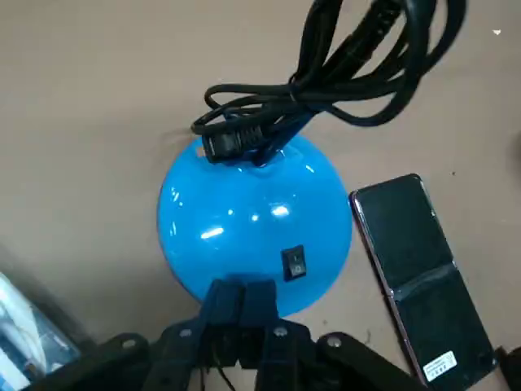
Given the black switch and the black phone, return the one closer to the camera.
black switch
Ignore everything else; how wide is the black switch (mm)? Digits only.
13
